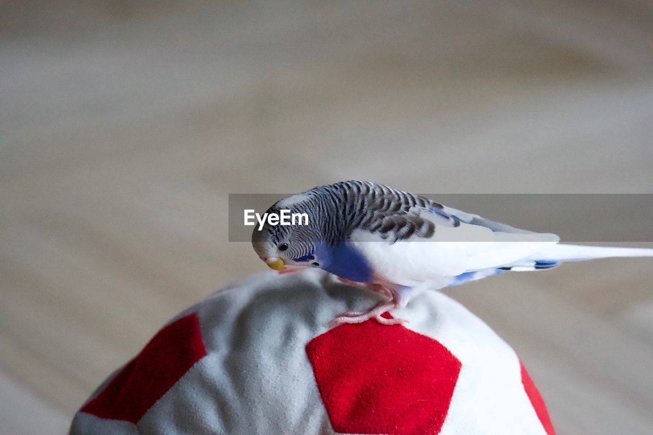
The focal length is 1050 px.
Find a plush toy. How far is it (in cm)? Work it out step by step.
Pixel: (318, 370)
Opposite edges: (79, 409), (524, 367)
Size in the image = √((524 − 79)² + (409 − 367)²) = 447 px
Physical size ≈ 19.5 cm
Depth = focal length × physical size / size in the image = 1050 × 19.5 / 447 = 45.8 cm
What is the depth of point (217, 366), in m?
0.457
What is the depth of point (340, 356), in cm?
45.4
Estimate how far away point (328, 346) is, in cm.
45.6
